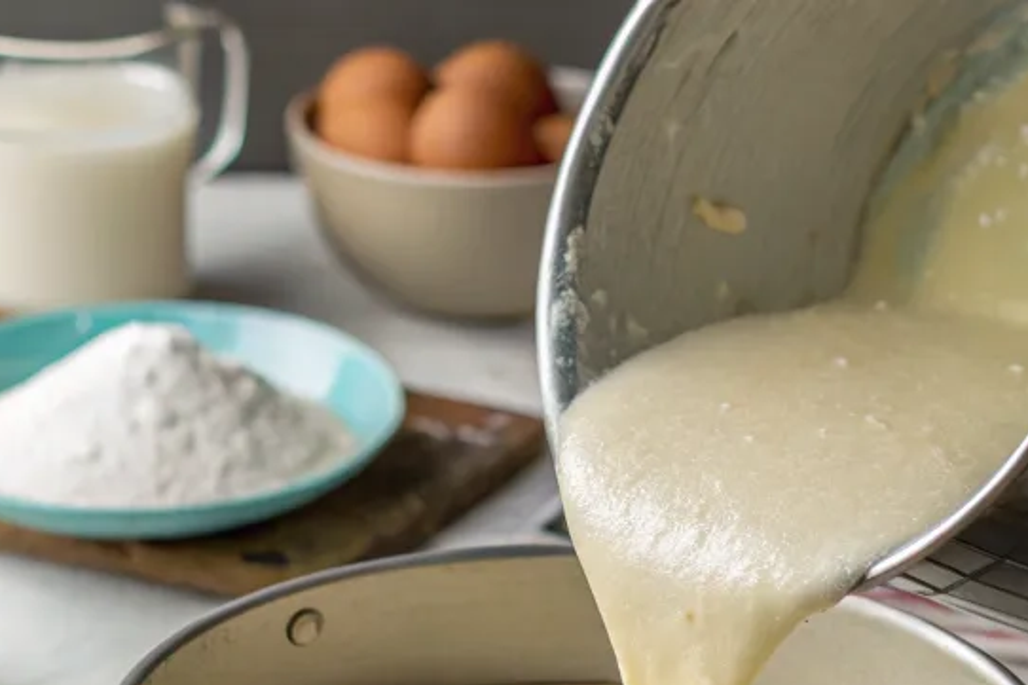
Operator: Check whether the point at (319, 33) lies at a greater depth than the teal rimmed bowl at (69, 331).
[A] Yes
[B] No
Robot: A
Operator: Check whether the brown egg at (471, 131) lies at a greater depth than the point at (666, 276).
[A] Yes
[B] No
Robot: A
Operator: Check whether the point at (219, 477) lies at a greater depth than the point at (666, 230).
[A] No
[B] Yes
Robot: B
Operator: How far apart, point to point, are the brown egg at (471, 131) and the point at (666, 230)?
[A] 3.61 m
[B] 0.37 m
[C] 1.69 m
[D] 0.79 m
Robot: B
Operator: Give the depth of the white ceramic bowl at (433, 219) relative to the camera.
[A] 0.78 m
[B] 1.35 m
Robot: B
